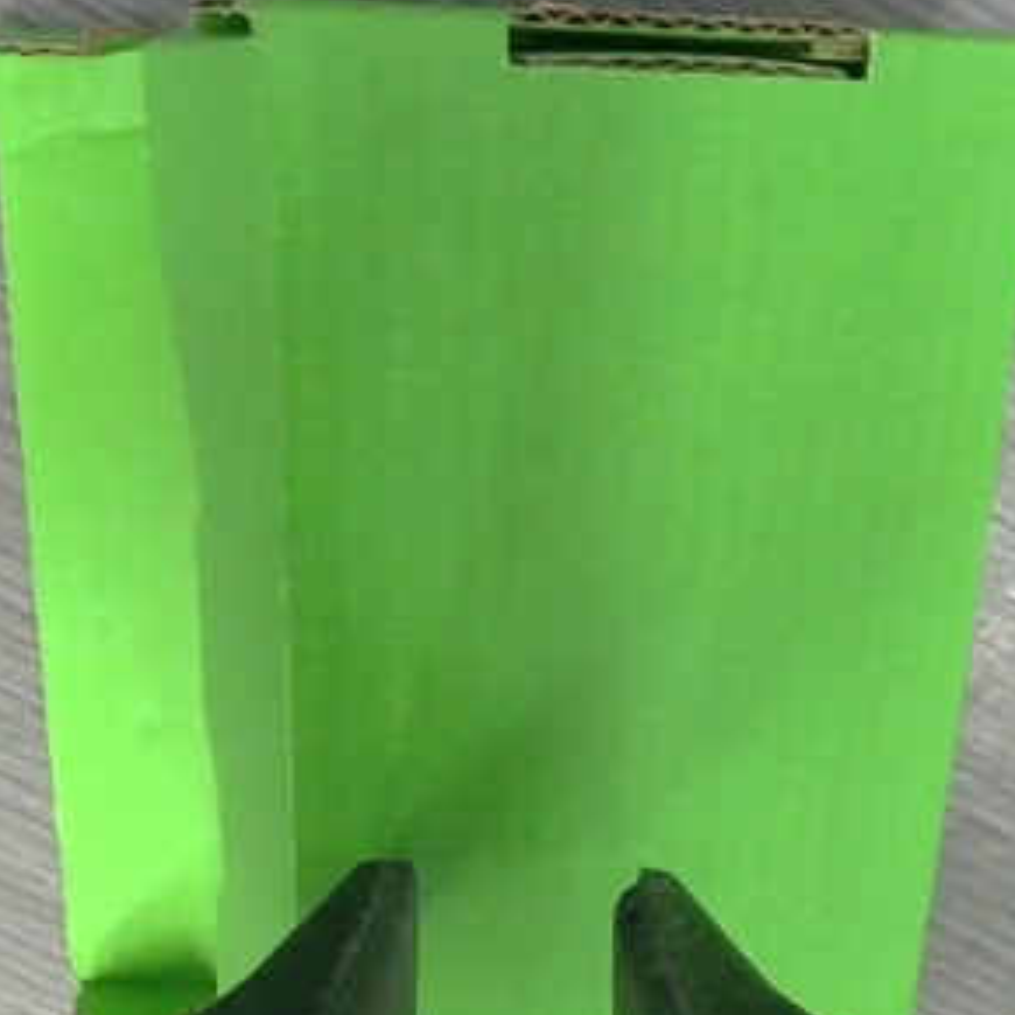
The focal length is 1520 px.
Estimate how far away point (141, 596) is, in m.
0.174
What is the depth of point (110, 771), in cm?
18.3
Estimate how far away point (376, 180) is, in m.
0.128
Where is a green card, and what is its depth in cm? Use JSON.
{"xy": [516, 295], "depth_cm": 13.3}
